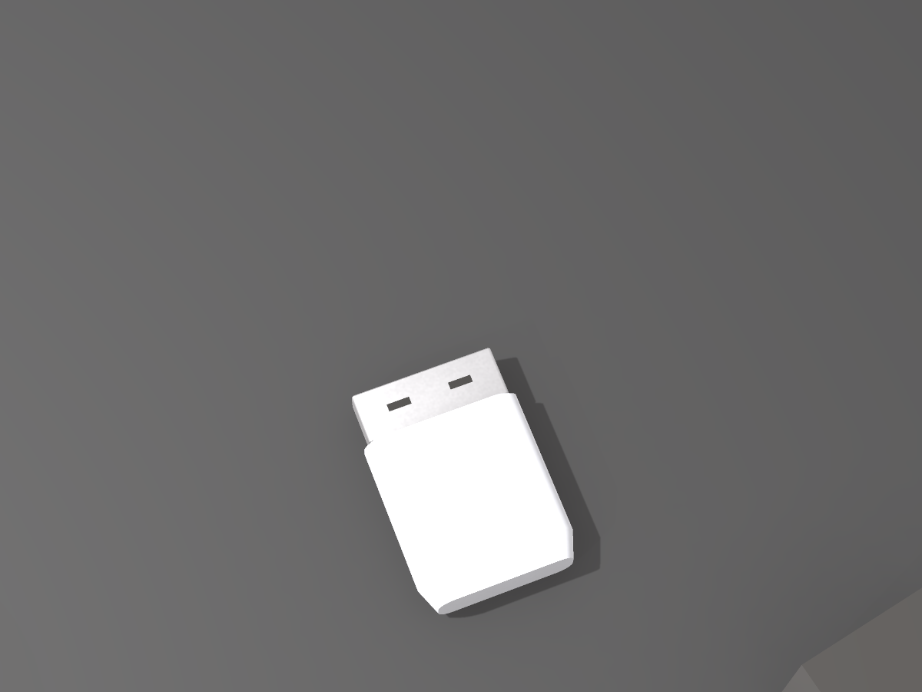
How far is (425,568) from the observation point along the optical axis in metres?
0.418

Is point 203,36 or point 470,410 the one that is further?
point 203,36

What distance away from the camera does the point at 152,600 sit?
1.397ft

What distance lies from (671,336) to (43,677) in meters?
0.154

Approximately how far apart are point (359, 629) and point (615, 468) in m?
0.066

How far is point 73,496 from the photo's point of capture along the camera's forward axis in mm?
434

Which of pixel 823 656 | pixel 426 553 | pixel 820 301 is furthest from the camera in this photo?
pixel 820 301

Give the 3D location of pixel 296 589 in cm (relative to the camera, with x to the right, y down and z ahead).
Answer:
(-3.5, 5.1, 42.7)

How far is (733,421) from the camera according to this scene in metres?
0.442

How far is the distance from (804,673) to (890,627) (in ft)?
0.061

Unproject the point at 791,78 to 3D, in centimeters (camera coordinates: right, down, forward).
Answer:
(7.8, -6.3, 47.5)

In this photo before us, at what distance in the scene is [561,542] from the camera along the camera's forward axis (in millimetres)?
421

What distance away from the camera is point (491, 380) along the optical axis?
436 millimetres

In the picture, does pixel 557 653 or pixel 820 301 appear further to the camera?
pixel 820 301

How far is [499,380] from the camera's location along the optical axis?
0.436 m

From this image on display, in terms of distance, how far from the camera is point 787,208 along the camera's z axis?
46.2 centimetres

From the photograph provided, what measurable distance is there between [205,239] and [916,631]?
0.593ft

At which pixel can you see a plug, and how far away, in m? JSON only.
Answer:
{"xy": [463, 482], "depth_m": 0.425}
